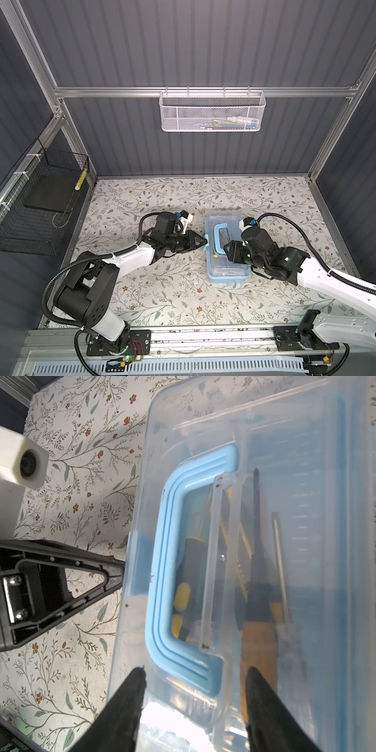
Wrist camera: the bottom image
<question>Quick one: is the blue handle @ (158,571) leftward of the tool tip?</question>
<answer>yes</answer>
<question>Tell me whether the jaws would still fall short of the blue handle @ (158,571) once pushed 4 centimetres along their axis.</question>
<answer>yes</answer>
